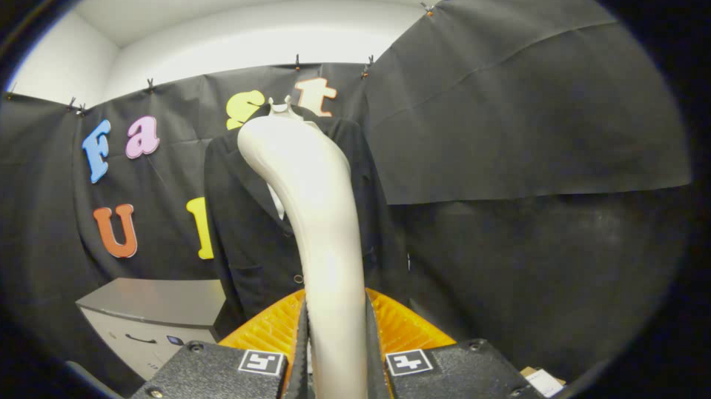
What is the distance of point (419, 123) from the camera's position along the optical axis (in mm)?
778

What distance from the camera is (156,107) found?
2.511 feet

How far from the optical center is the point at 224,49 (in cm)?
90.8

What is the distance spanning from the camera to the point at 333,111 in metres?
1.084

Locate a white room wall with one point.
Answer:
[72,62]

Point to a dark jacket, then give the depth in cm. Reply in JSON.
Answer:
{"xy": [246, 221], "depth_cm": 49.9}

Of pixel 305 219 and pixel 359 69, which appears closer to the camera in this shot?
pixel 305 219

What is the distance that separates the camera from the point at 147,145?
2.498ft

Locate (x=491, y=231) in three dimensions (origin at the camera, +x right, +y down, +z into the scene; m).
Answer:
(0.367, 0.098, 0.561)

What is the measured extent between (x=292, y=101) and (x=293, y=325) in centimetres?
112.9

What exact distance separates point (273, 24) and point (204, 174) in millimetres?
1265

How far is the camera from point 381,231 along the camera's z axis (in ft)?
1.898

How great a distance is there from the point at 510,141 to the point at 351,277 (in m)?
0.546

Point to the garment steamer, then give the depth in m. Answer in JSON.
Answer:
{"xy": [320, 221], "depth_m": 0.126}

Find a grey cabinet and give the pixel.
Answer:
[157, 317]

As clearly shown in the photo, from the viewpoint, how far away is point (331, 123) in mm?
587

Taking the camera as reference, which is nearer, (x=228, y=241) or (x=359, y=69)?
(x=228, y=241)

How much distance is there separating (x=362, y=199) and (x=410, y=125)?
0.449m

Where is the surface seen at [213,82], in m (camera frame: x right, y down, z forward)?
(-0.681, -0.654, 0.867)

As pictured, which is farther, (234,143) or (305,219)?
(234,143)

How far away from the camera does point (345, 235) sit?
12.8cm
